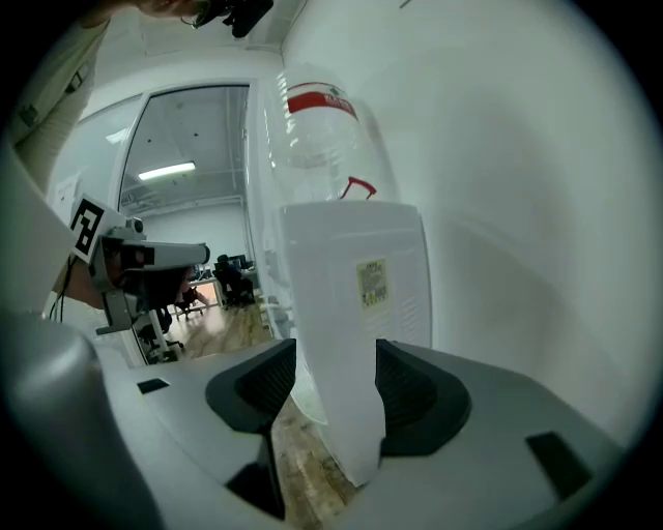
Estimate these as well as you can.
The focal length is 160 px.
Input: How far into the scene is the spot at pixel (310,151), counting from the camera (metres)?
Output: 0.300 metres
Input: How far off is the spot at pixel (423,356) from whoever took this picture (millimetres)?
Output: 63 millimetres
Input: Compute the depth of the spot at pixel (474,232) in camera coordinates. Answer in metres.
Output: 0.223 metres
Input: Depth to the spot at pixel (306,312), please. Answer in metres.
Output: 0.195 metres
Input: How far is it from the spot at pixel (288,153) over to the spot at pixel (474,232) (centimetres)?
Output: 43.0 centimetres
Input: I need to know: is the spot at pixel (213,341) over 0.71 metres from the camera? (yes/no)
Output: yes
